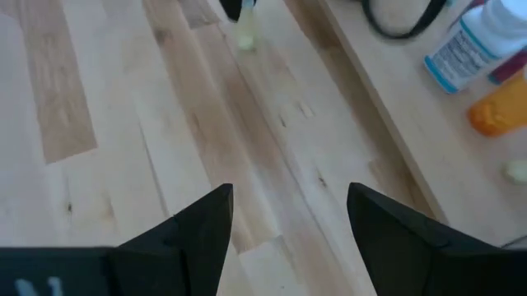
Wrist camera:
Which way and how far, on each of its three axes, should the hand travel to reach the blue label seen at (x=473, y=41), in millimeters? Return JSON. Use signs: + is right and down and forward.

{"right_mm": 164, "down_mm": -64, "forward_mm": 148}

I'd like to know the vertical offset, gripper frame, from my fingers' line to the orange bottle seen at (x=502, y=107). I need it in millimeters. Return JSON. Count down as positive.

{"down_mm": -10}

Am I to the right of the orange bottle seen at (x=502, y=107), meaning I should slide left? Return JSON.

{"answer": false}

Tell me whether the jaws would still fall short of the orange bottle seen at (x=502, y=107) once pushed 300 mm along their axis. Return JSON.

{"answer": false}

